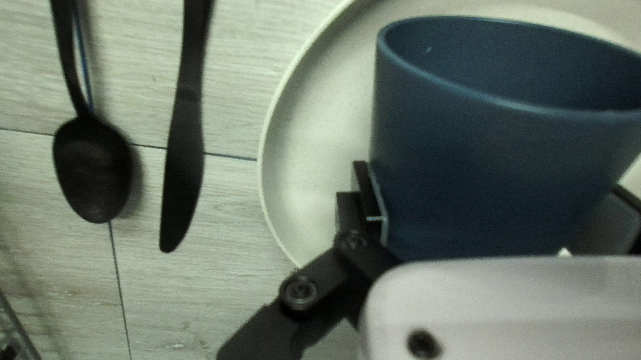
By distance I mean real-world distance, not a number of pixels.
[INFO] point-to-point distance pixel (505, 332)–pixel (44, 47): 212 millimetres
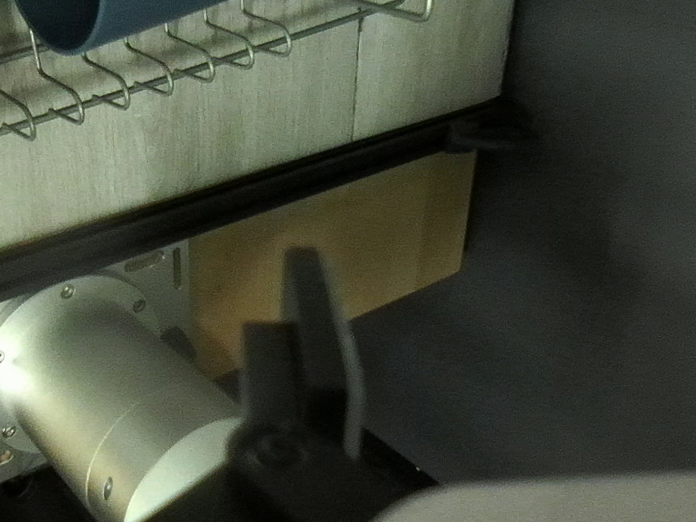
[INFO] point-to-point distance pixel (70, 83)–pixel (332, 474): 409 millimetres
